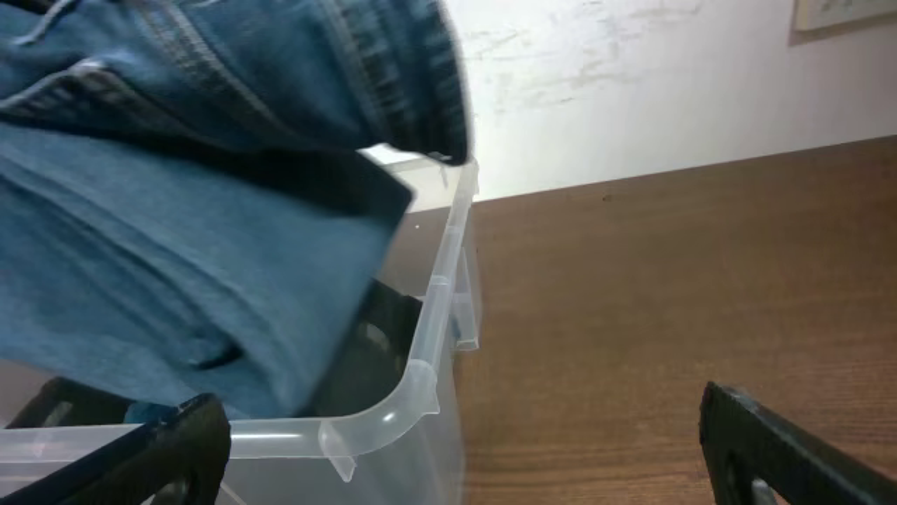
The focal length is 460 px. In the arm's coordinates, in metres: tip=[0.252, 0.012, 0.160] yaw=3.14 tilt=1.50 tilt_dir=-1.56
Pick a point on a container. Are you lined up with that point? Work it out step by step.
Container: pixel (387, 465)
Spot straight below the gripper: below the picture
Offset right in the picture ~ -0.040 m
Offset up in the picture ~ 0.052 m
Picture right, in the arm's axes = (cos(yaw), sin(yaw)) = (cos(3.14), sin(3.14)) = (-1.000, 0.002)
Picture up, in the arm's axes = (-sin(yaw), cos(yaw)) = (-0.002, -1.000)
Move = offset right * picture right + offset up * picture up = -0.040 * (-1.000, 0.002) + 0.052 * (-0.002, -1.000) = (0.040, -0.052) m
New position = tip + move = (0.252, 0.012) + (0.040, -0.052) = (0.292, -0.040) m
Distance to move = sqrt(0.040**2 + (-0.052)**2) = 0.066 m
Lined up (within 0.02 m)? 0.066 >= 0.02, so no
